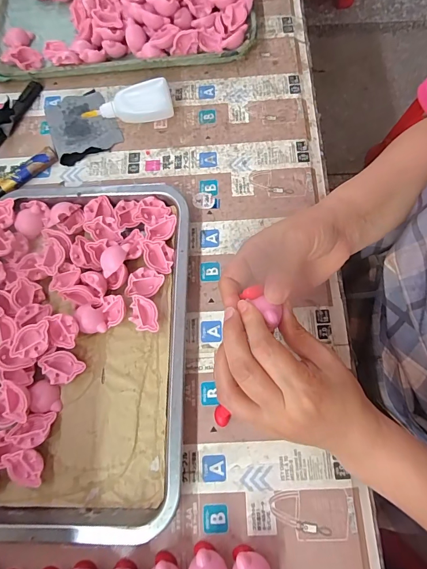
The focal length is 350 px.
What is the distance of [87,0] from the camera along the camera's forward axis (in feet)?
1.392

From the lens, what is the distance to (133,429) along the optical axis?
32.6 cm

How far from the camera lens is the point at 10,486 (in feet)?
1.065

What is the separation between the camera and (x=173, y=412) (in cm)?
30.5

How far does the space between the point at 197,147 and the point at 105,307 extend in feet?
0.673

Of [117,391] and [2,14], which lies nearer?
[117,391]

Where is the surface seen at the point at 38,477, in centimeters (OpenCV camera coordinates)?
(-14.2, 15.7, 31.1)

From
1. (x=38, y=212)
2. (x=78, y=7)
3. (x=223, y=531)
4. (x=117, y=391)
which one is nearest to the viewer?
(x=223, y=531)

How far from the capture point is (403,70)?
1.228 m

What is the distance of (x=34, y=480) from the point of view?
311mm

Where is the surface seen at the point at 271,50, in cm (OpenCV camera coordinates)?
(7.4, -29.4, 42.3)

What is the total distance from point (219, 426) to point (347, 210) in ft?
0.706

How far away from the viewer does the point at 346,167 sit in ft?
3.726

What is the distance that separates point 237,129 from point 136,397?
0.305m

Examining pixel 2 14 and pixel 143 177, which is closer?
pixel 143 177

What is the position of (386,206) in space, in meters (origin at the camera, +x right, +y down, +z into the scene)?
(0.157, -0.072, 0.307)

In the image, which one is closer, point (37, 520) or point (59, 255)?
point (37, 520)

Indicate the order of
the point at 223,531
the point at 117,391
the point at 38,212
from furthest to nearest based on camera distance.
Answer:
the point at 38,212 → the point at 117,391 → the point at 223,531

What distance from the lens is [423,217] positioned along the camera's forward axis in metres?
0.278

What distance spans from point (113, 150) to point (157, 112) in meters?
0.066

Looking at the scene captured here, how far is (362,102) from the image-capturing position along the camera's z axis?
1.231 m

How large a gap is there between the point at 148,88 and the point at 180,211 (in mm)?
161

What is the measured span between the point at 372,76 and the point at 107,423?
1.464 m
